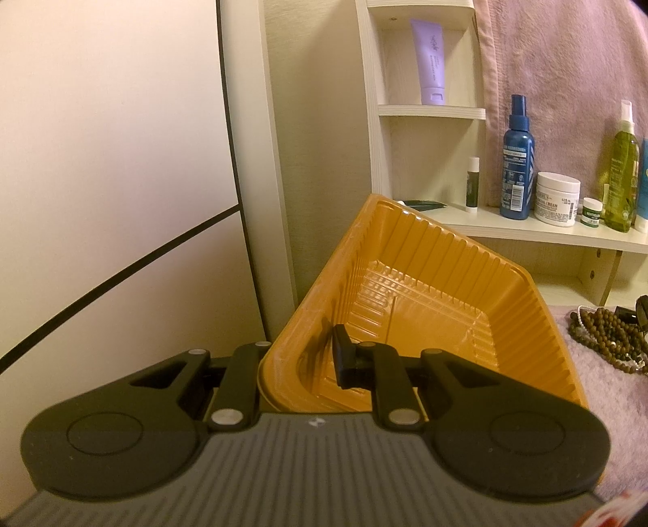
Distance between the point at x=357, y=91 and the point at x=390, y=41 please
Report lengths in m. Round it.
0.09 metres
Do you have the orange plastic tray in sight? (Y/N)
Y
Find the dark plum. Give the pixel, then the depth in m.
I don't see the dark plum anywhere in the frame.
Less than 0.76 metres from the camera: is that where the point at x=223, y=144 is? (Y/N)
Y
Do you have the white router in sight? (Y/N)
N
